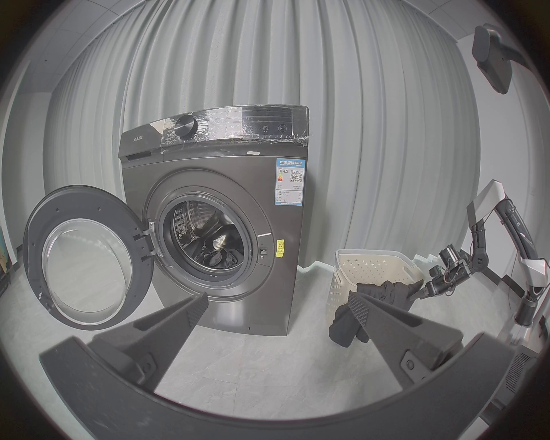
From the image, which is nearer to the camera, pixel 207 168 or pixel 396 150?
pixel 207 168

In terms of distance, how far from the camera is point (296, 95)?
0.719 metres

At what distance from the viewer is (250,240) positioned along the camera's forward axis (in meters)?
0.408

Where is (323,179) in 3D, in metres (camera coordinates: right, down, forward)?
(0.297, -0.243, 0.873)

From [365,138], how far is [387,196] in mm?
431

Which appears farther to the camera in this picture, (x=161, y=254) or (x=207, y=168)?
(x=161, y=254)

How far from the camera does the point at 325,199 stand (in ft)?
3.131

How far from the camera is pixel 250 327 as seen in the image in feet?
1.770

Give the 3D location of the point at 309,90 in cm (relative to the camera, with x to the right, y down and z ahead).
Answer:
(21.0, -76.5, 70.6)

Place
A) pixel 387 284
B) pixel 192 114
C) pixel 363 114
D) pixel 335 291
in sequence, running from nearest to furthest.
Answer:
pixel 192 114
pixel 387 284
pixel 335 291
pixel 363 114

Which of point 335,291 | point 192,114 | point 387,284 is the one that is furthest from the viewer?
point 335,291

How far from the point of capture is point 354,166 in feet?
2.674

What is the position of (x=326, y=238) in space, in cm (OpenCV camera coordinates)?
(37.7, 13.7, 103.9)

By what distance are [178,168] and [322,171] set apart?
29.75 inches

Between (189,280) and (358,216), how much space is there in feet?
3.448

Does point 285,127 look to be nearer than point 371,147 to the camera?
Yes

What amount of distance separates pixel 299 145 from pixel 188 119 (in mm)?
280

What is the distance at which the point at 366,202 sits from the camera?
91.2 cm

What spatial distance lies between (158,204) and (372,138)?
3.801 feet

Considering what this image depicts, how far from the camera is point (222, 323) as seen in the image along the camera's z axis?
54.0 centimetres

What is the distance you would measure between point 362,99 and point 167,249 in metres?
1.277

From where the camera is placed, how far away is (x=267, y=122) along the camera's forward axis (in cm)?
29.9

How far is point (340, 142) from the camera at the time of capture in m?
0.823
